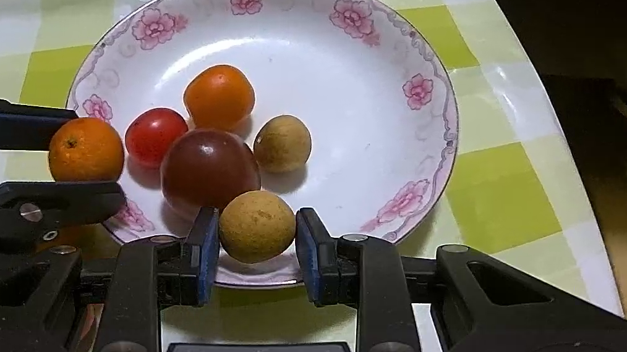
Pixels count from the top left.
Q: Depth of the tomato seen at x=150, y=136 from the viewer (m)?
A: 0.199 m
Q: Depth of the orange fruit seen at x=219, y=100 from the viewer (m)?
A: 0.210 m
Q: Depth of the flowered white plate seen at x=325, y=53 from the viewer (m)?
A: 0.256 m
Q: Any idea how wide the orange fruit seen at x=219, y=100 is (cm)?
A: 3.1 cm
